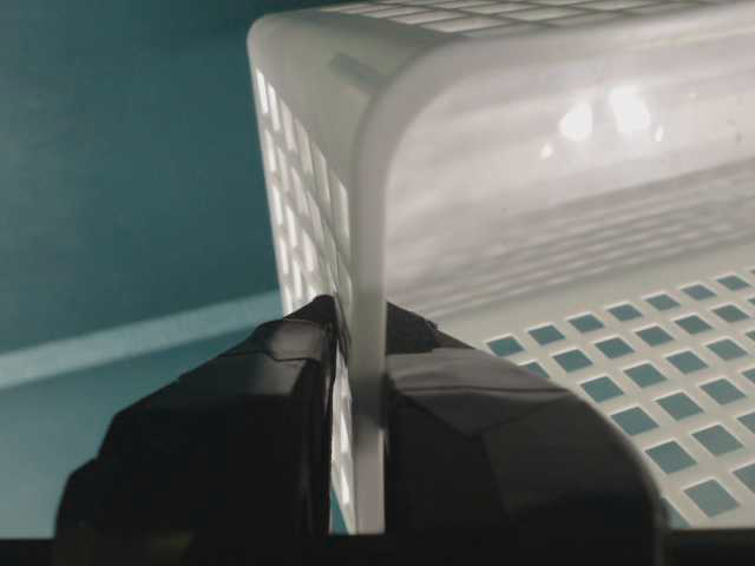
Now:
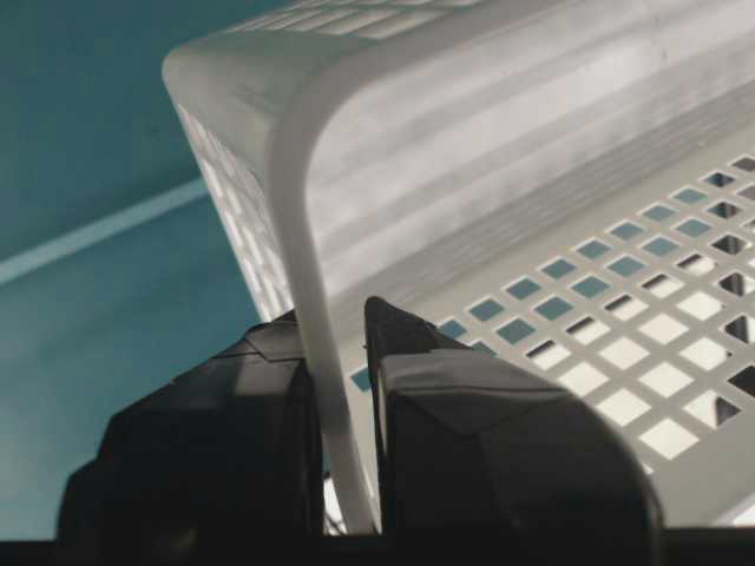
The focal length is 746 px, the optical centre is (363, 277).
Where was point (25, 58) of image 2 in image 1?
out of view
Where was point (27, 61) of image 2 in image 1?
out of view
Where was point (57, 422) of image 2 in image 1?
out of view
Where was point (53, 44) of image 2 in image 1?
out of view
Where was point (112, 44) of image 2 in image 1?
out of view
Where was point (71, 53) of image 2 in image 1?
out of view
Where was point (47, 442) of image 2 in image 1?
out of view
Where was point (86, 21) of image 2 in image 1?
out of view
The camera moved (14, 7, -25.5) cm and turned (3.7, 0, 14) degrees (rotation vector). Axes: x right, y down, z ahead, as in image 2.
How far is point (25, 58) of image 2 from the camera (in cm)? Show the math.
Same point in image 1: out of view, so can't triangulate
Depth by eye: about 44.7 cm
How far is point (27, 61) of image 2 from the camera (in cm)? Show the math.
Same point in image 1: out of view, so can't triangulate
Depth by eye: about 44.8 cm
